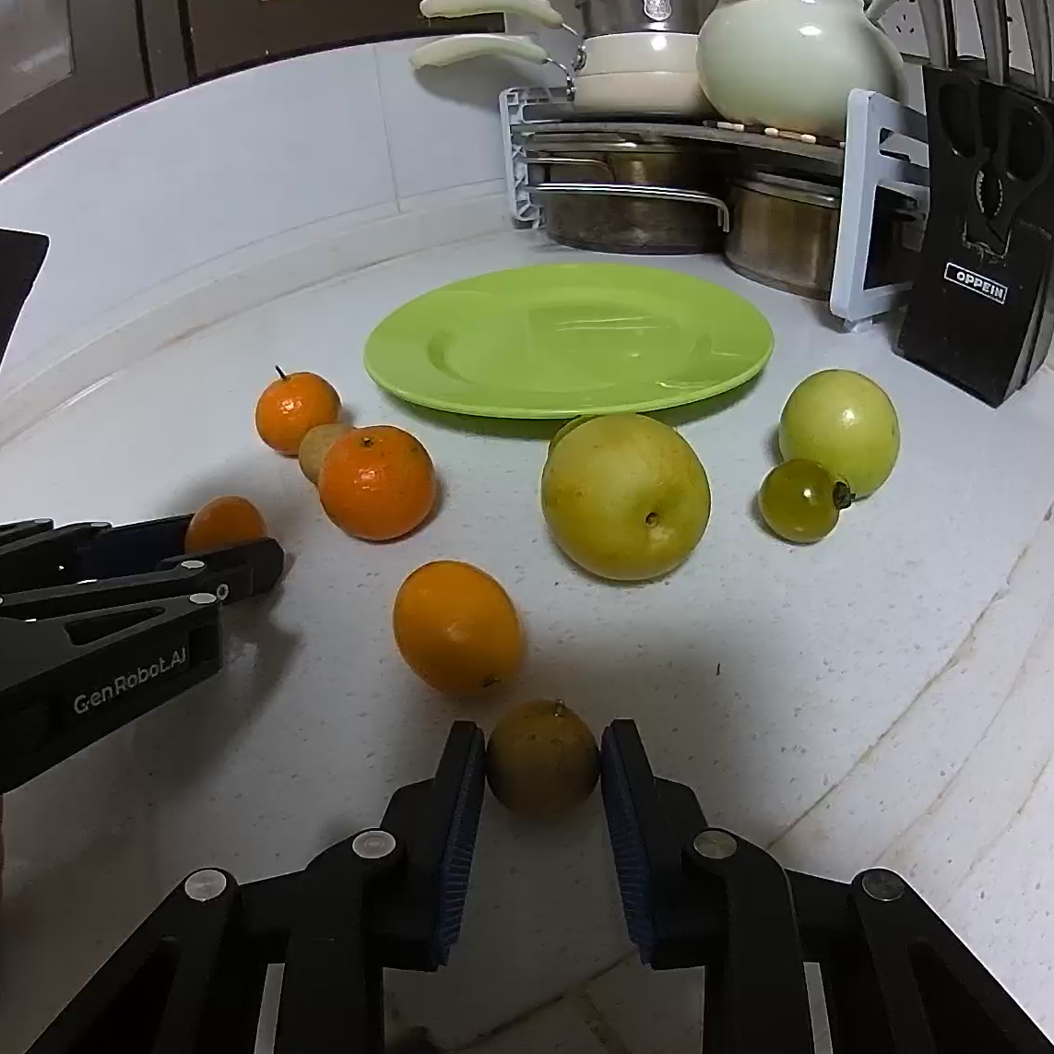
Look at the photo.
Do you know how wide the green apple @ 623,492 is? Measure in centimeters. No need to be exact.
~5 cm
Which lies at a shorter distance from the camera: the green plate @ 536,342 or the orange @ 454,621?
The orange
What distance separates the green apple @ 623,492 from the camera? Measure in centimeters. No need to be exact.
~15 cm
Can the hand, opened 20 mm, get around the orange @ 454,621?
No
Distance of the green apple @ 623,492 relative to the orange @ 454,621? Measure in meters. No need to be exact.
~0.06 m
